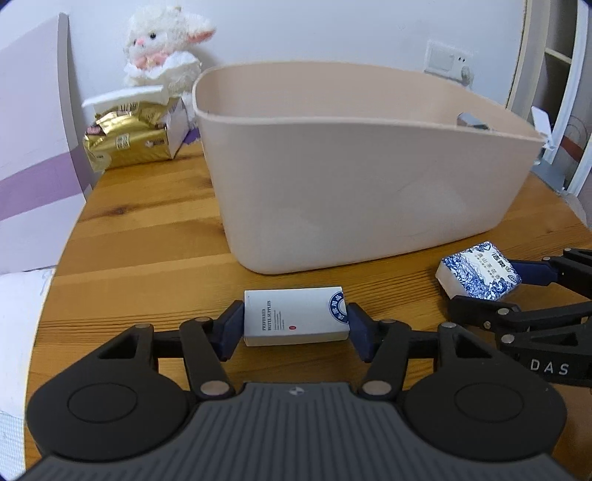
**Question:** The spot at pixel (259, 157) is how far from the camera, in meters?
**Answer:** The spot at pixel (259, 157) sits about 0.119 meters away.

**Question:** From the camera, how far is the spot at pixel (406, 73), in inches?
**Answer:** Roughly 11.2 inches from the viewpoint.

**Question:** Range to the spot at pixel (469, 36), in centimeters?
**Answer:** Close to 47.1 centimeters.

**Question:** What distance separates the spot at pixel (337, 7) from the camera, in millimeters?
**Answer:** It's 405 millimeters away.

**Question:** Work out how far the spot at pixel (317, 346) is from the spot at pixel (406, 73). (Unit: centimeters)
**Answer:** approx 33.0 centimeters

